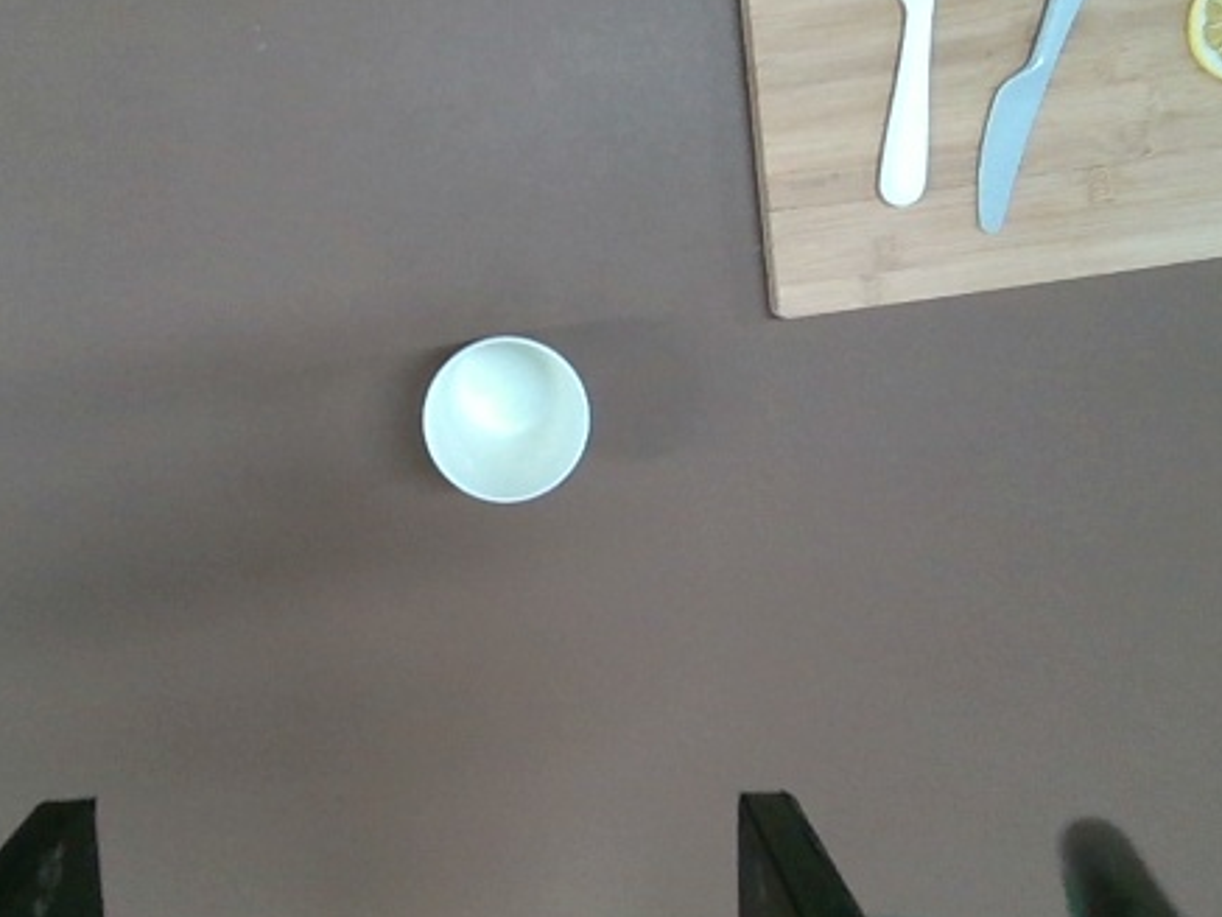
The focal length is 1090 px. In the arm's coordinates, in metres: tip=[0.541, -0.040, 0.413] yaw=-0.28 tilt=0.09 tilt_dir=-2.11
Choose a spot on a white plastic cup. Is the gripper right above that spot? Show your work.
White plastic cup: pixel (504, 412)
Where the gripper would land: (479, 375)
Error right in the picture ≈ 0.013 m
Error up in the picture ≈ -0.020 m
Picture right, in the arm's axes = (cos(yaw), sin(yaw)) = (cos(-0.28), sin(-0.28)) = (0.961, -0.276)
Picture up, in the arm's axes = (-sin(yaw), cos(yaw)) = (0.276, 0.961)
Move = error right · picture right + error up · picture up = 0.013 · (0.961, -0.276) + (-0.020) · (0.276, 0.961) = (0.007, -0.023) m
New position = tip + move = (0.541, -0.040) + (0.007, -0.023) = (0.548, -0.063) m
Distance to move = √(0.007² + (-0.023)²) = 0.024 m
Lined up (within 0.02 m)? 0.024 ≥ 0.02, so no
